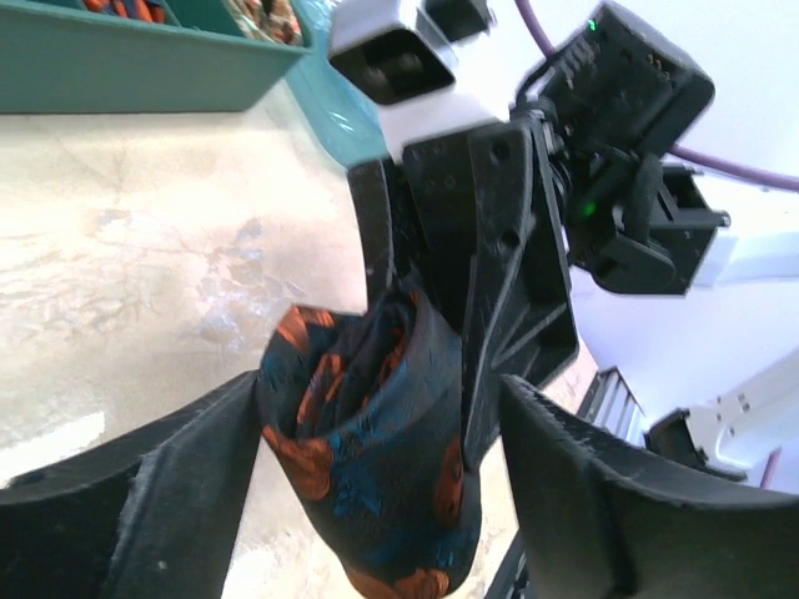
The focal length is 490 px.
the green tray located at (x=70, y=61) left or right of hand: left
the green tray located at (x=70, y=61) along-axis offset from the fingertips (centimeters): 18.0
